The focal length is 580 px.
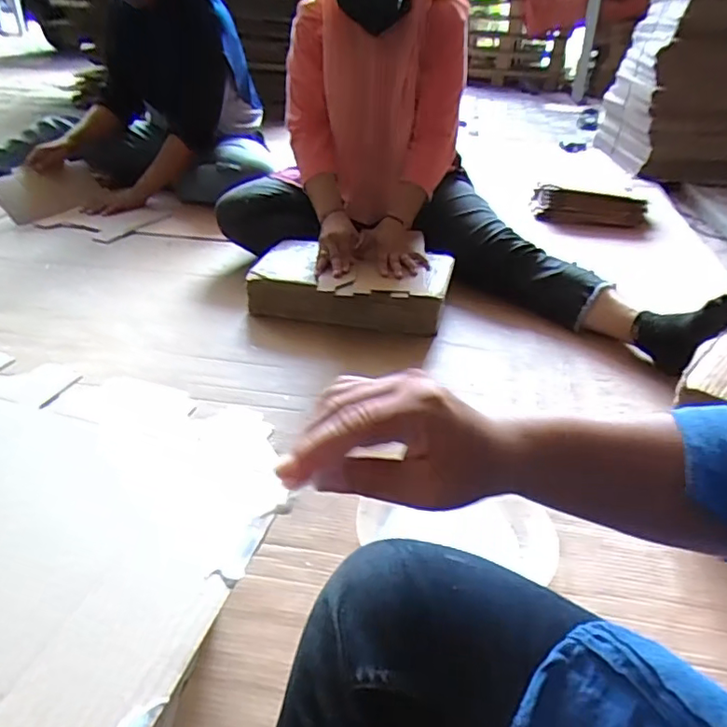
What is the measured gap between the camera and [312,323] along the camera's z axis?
3.731 feet

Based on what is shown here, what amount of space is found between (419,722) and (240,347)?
796 millimetres

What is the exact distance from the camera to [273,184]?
133.4cm

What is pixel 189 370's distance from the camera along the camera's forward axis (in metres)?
1.00

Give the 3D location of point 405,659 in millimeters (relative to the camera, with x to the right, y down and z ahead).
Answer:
(26, 183, 356)

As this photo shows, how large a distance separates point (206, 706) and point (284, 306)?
0.73m

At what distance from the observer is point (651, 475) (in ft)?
1.14

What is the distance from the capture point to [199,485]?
1.285ft

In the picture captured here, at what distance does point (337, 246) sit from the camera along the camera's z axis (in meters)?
1.12

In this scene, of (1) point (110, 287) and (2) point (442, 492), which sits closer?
(2) point (442, 492)

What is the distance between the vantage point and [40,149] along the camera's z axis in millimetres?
1745

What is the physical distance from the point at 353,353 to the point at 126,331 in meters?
0.45

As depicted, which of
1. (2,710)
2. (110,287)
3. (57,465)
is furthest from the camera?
(110,287)

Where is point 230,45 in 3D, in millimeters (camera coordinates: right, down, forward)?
(-381, -912, 1649)

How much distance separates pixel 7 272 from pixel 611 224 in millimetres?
1736

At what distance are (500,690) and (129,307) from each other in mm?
1071

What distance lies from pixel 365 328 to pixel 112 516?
2.605 feet

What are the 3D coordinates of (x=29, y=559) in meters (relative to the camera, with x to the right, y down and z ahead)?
(-0.193, 0.113, 0.331)

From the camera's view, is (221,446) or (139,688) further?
(221,446)

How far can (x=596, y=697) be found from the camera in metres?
0.34

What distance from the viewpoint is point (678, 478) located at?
13.63 inches

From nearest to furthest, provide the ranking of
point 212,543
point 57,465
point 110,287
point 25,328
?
point 212,543, point 57,465, point 25,328, point 110,287

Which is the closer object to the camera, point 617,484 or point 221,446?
point 617,484
